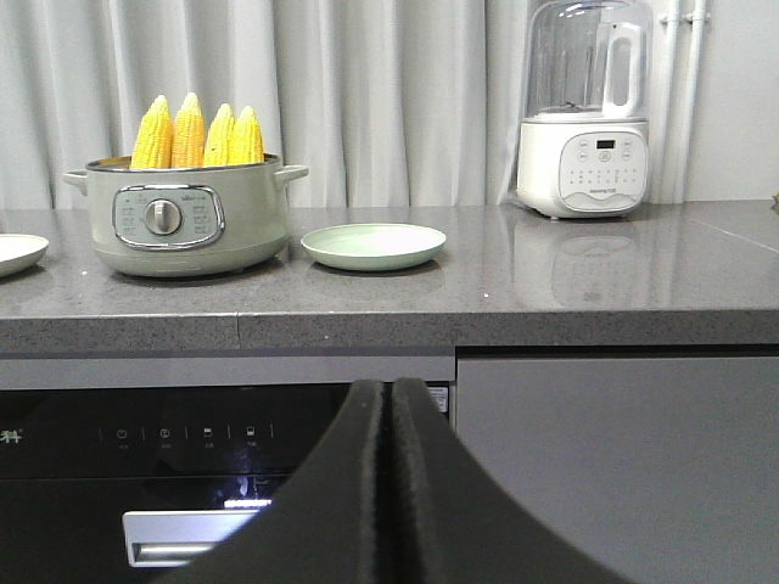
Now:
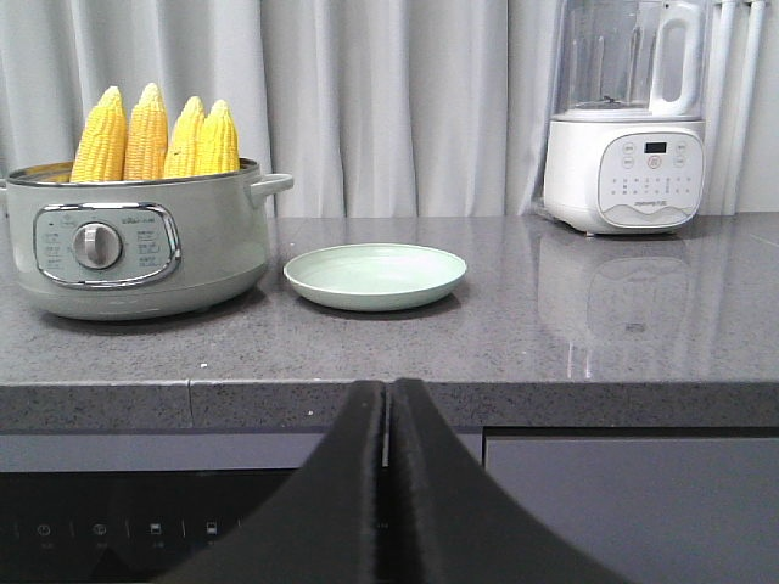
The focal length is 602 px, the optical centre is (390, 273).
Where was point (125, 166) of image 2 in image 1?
[172, 159]
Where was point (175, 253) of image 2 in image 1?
[221, 224]
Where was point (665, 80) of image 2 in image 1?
[615, 88]
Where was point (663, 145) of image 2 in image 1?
[612, 142]
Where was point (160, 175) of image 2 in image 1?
[201, 166]
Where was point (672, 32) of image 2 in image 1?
[620, 48]
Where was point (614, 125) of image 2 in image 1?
[572, 126]
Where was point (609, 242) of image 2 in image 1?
[570, 225]
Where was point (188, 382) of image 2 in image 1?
[236, 314]
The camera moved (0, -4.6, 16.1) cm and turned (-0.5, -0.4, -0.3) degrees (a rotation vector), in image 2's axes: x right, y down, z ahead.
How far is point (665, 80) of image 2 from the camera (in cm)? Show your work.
Match in image 1: (615, 88)
Lens distortion: small
With the camera's turn undone = (615, 88) rotated by (0.5, 0.4, 0.3) degrees = (621, 83)
Disparity in x = 621 - 665 = -44 px
Pixels from centre = 621 - 390 = 231 px
Depth = (focal length * move right - pixels from centre * move ahead) / disparity = (602 * 0 - 231 * 16.1) / (-44) = (0 - 3719.1) / (-44) = -3719.1 / (-44) = 84.5 cm
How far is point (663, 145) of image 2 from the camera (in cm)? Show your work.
Match in image 1: (612, 142)
Lens distortion: small
With the camera's turn undone = (612, 142) rotated by (0.5, 0.4, 0.3) degrees = (618, 137)
Disparity in x = 618 - 663 = -45 px
Pixels from centre = 618 - 390 = 228 px
Depth = (focal length * move right - pixels from centre * move ahead) / disparity = (602 * 0 - 228 * 16.1) / (-45) = (0 - 3670.8) / (-45) = -3670.8 / (-45) = 81.6 cm
